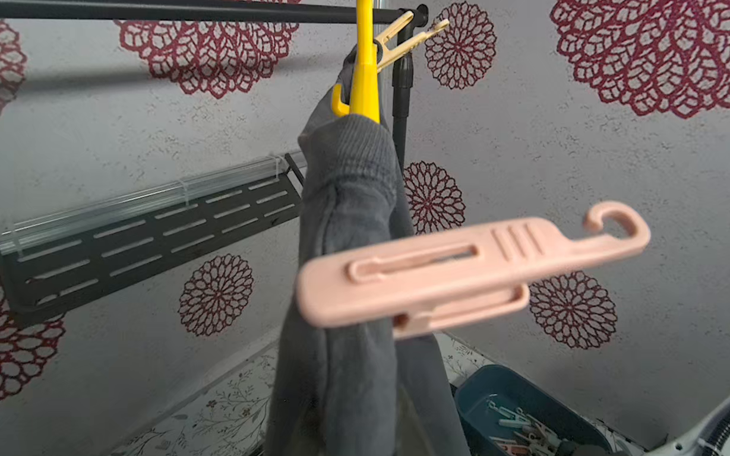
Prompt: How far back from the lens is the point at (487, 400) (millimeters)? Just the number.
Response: 850

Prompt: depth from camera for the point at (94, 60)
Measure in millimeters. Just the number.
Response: 530

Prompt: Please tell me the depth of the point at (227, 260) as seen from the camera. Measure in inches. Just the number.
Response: 32.1

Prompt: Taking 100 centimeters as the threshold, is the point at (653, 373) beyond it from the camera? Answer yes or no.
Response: no

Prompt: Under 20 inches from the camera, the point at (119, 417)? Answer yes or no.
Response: no

